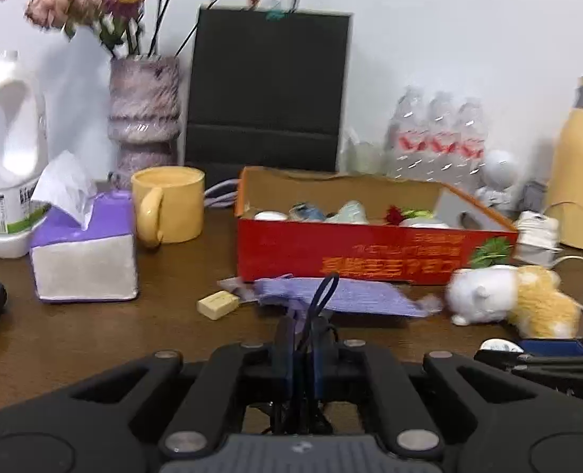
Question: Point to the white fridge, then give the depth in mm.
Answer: Not in the image.

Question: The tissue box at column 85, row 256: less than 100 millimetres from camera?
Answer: No.

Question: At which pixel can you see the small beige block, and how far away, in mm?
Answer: column 217, row 303, 338 millimetres

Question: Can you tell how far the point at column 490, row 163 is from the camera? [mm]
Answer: 684 millimetres.

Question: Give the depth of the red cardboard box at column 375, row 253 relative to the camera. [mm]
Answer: 396 millimetres.

